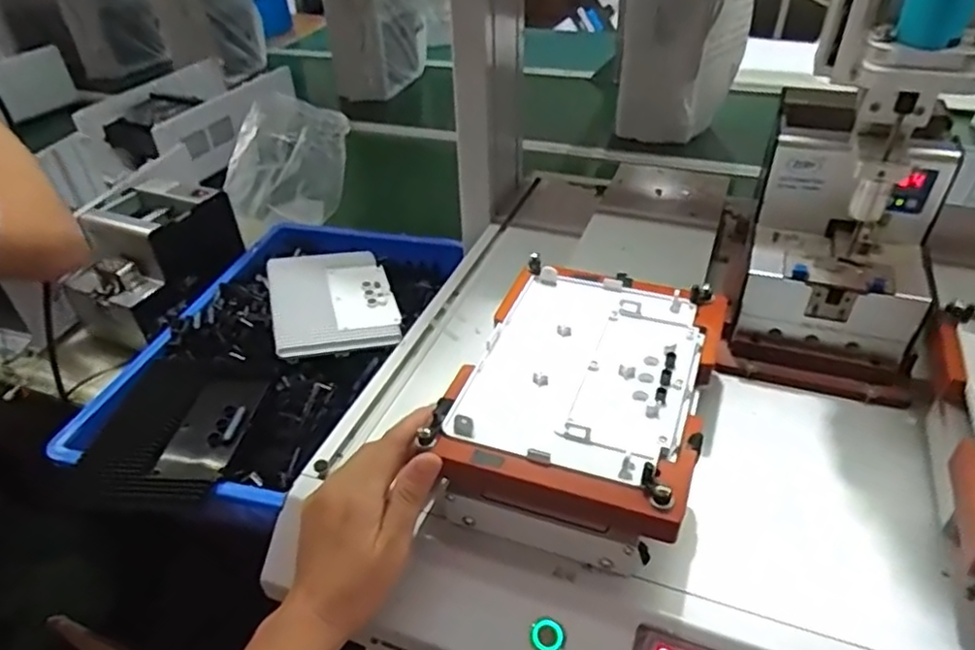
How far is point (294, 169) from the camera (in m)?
0.928
